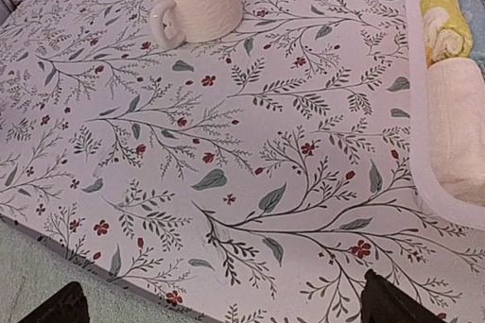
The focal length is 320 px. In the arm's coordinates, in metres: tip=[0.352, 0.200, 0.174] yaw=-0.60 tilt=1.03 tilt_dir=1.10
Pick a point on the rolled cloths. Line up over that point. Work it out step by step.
Rolled cloths: pixel (470, 129)
Going straight down, the gripper lands at: (268, 312)
Offset right in the picture ≈ 0.179 m
Offset up in the picture ≈ 0.105 m
Picture right, in the arm's axes = (cos(yaw), sin(yaw)) = (cos(-0.60), sin(-0.60)) = (0.825, -0.565)
Picture up, in the arm's axes = (-sin(yaw), cos(yaw)) = (0.565, 0.825)
Move = offset right · picture right + offset up · picture up = 0.179 · (0.825, -0.565) + 0.105 · (0.565, 0.825) = (0.207, -0.015) m
Target = tip + move = (0.352, 0.200) + (0.207, -0.015) = (0.559, 0.185) m
Distance to move = √(0.207² + (-0.015)²) = 0.208 m
Lined up to begin with (within 0.02 m)? 0.208 ≥ 0.02, so no
